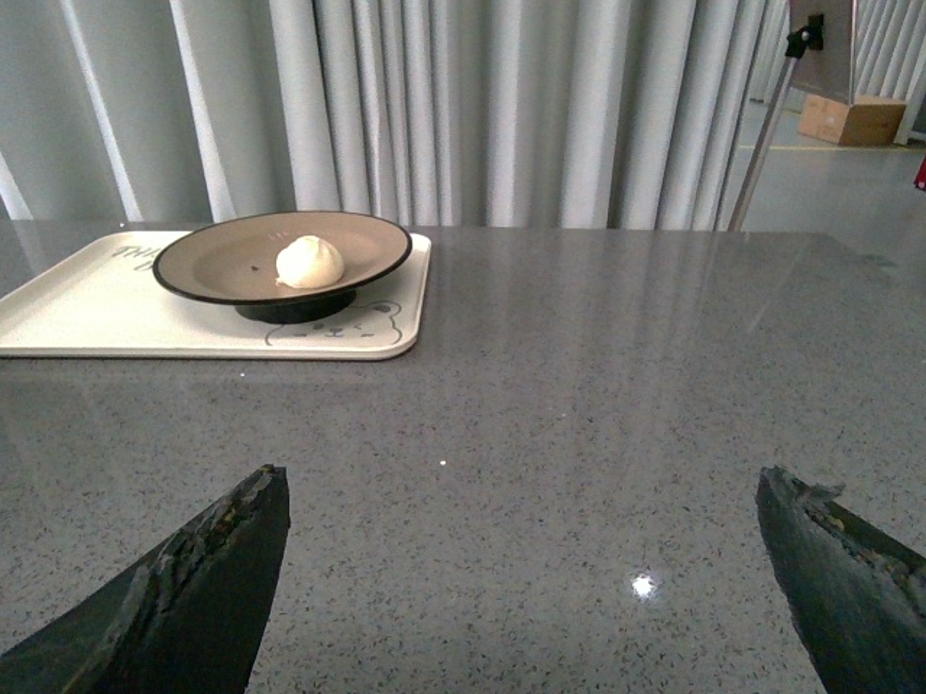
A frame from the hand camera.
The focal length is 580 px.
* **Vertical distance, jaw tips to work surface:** 6.4 in
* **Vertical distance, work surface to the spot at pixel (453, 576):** 0.0 in
